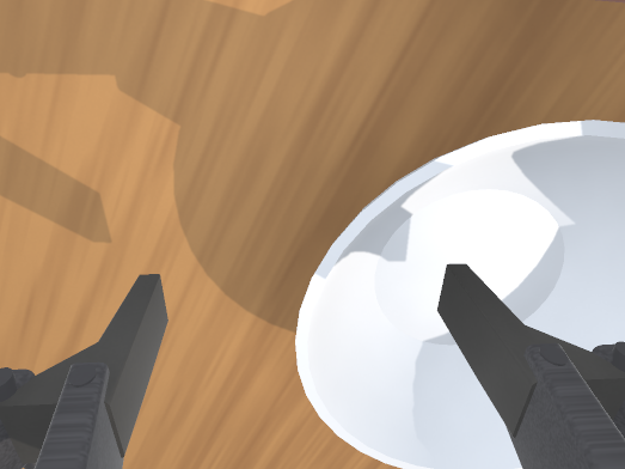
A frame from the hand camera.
Query: Could you tell me the side and height adjustment to line the gripper up with the bowl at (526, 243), in centimeters? Tell me briefly.
Result: Translate 6.9 cm right and 0.7 cm up.
Query: does the gripper need to shift left to line up with the spot at (439, 103)
Answer yes or no.
Result: No.
Query: need the TCP aimed at the spot at (568, 221), camera frame up or down? Tell me briefly.
Result: The answer is up.
Query: how about the spot at (439, 103), up or down from the gripper's centerline in the gripper cam? Tell me briefly.
Result: Nudge it up.
Query: Is the spot at (49, 20) to the gripper's left or to its right? Tell me briefly.
Result: That's left.
